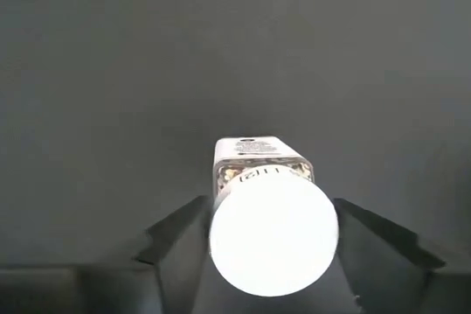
| width of the white cap @ (274, 222) | 4 centimeters. |
| camera-to-white cap @ (274, 222) distance | 9 centimeters. |
